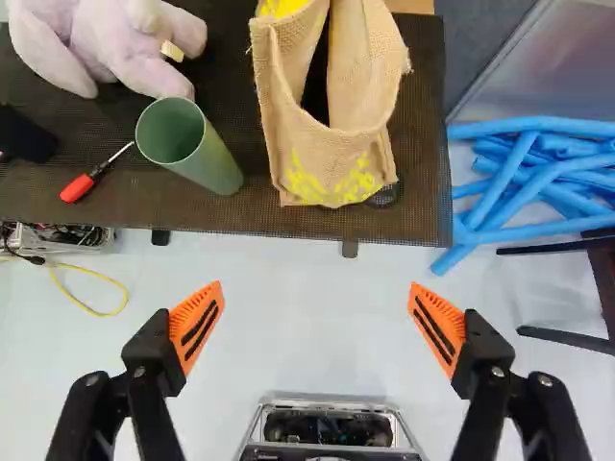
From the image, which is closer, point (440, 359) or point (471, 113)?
point (440, 359)

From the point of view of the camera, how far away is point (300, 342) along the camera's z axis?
3.276 ft

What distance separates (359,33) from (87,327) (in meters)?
1.483

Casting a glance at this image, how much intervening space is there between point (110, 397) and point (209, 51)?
1.997ft

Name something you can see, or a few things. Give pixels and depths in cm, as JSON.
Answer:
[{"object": "plush toy", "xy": [106, 38], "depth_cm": 35.0}, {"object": "green cup", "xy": [196, 153], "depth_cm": 28.0}, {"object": "red screwdriver", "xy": [86, 182], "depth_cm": 42.9}, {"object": "desk", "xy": [216, 214], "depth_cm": 43.3}, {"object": "bag", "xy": [336, 162], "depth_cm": 15.5}]

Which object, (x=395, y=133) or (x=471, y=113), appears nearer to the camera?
(x=395, y=133)

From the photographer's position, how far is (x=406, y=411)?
3.099ft

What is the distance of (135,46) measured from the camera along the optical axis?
356 millimetres

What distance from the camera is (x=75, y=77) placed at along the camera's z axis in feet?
1.275

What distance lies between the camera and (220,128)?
0.451 metres

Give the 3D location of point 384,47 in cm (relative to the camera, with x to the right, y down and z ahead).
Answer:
(5.1, -14.3, 16.8)

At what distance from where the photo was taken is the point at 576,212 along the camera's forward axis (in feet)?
3.174

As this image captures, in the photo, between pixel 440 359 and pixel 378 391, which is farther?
pixel 378 391

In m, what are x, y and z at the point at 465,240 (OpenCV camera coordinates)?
(0.586, 0.002, 0.896)

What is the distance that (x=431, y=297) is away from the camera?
0.154m

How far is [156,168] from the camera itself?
1.461 feet

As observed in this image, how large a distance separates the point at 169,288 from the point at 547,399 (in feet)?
4.041

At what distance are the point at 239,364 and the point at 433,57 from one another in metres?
1.202
